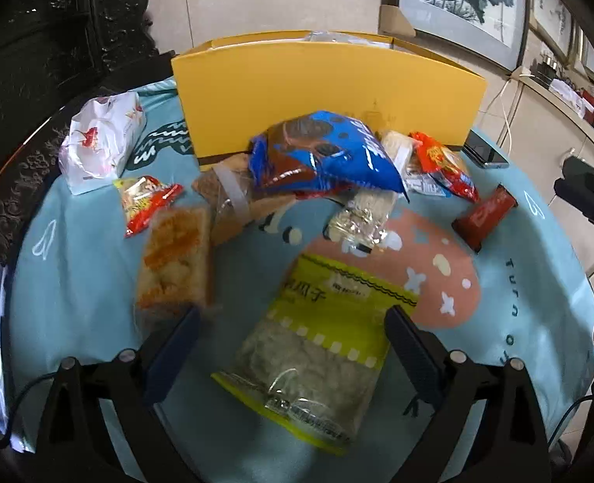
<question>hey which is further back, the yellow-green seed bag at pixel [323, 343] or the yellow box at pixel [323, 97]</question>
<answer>yellow box</answer>
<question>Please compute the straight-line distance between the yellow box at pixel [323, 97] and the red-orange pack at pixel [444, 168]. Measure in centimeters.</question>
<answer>12.9</answer>
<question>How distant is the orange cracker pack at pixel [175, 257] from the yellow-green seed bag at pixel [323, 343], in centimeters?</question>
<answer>9.8</answer>
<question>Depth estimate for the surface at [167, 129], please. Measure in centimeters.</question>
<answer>29.4</answer>
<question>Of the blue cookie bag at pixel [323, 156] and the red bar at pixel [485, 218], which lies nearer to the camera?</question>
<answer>blue cookie bag</answer>
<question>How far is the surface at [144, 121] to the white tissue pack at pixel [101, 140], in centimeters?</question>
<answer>12.4</answer>
